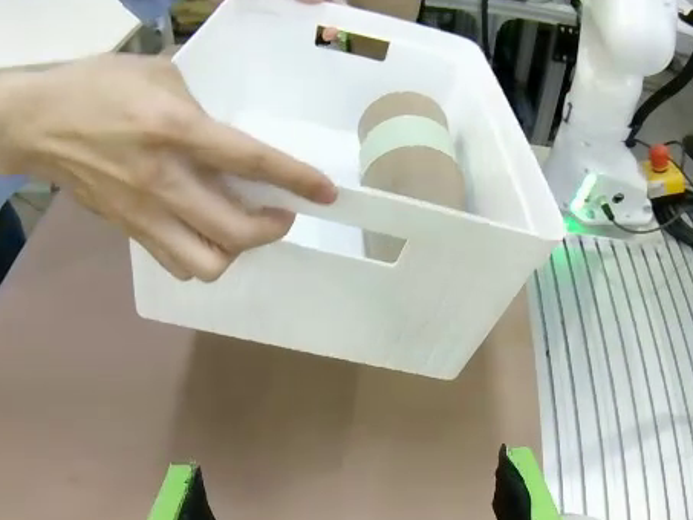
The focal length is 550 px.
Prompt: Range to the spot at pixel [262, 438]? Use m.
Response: 0.462 m

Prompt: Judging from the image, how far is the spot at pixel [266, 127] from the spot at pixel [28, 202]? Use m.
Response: 1.879 m

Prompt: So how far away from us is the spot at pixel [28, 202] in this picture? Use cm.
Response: 200.4 cm

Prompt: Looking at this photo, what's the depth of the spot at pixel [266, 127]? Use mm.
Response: 569 mm

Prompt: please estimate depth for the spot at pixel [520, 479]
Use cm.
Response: 11.7 cm

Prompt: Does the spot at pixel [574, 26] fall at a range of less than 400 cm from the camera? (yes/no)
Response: yes

